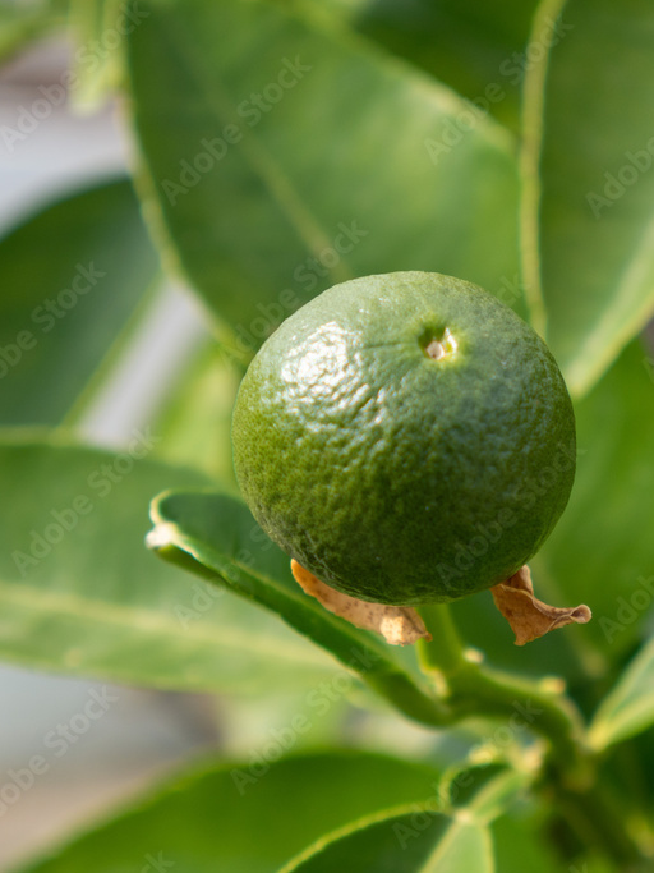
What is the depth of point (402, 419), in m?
0.197
